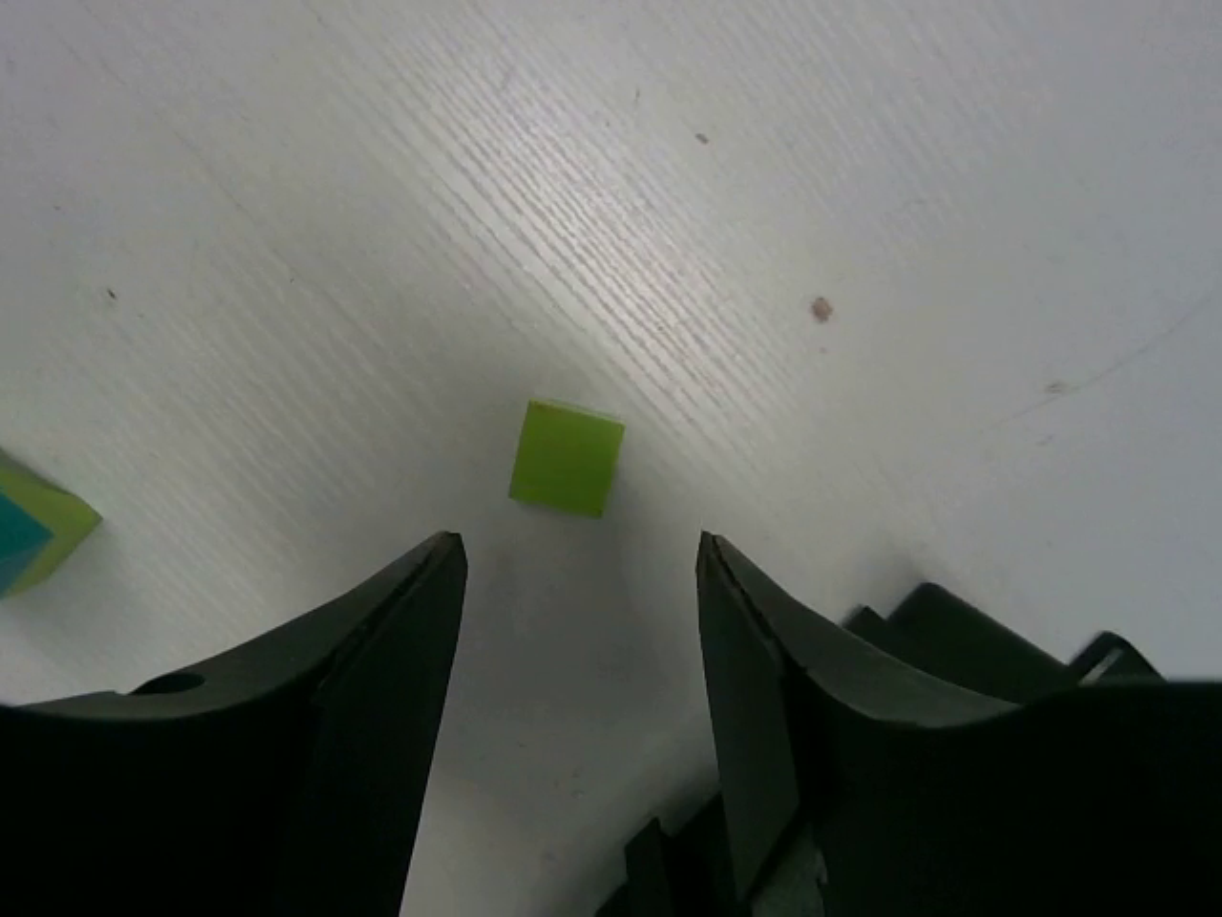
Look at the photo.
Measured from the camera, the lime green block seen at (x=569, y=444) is 18 centimeters away.
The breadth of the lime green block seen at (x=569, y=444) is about 2 centimeters.
